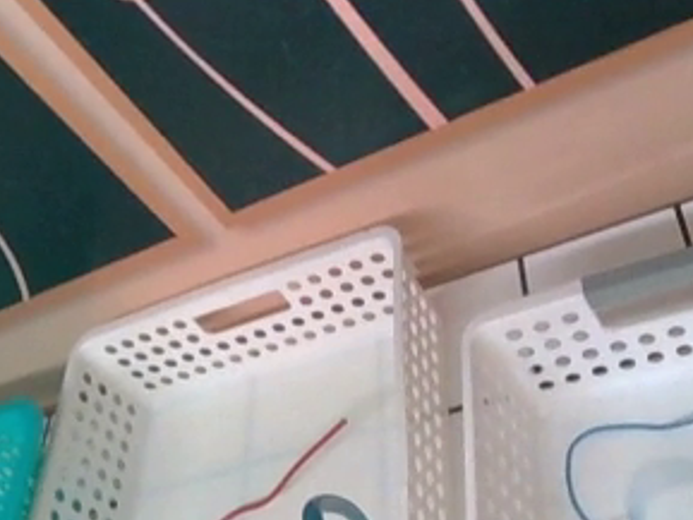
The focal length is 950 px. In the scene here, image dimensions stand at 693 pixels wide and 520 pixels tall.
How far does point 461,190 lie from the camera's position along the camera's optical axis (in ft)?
1.919

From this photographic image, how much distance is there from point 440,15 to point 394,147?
0.091 m

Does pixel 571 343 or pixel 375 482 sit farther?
pixel 375 482

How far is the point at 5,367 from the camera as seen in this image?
2.358 ft

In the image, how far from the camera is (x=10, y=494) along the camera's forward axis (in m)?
0.560

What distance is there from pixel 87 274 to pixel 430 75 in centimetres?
27.5

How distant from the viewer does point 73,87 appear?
525 mm

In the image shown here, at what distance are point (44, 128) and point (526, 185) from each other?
289mm

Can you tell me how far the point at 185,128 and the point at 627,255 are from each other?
272 millimetres

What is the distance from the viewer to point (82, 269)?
0.637 metres

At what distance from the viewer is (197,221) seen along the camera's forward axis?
60.4 centimetres

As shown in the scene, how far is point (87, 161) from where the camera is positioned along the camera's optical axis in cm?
56.6

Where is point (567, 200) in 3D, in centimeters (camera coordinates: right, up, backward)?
(13.6, 3.7, -59.0)

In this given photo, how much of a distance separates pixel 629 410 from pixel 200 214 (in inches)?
11.10

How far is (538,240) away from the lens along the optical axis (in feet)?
1.991

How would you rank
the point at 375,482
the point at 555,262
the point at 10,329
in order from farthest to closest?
the point at 10,329 > the point at 555,262 > the point at 375,482

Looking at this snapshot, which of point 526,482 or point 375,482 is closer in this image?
point 526,482

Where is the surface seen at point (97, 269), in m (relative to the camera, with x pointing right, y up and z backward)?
(-0.169, -0.006, -0.637)

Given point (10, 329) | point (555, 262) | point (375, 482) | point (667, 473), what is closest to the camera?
point (667, 473)

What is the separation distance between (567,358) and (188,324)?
0.841 feet

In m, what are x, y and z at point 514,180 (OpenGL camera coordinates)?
(0.102, 0.048, -0.579)

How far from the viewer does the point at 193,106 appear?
0.537 m

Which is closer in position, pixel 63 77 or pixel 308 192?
pixel 63 77
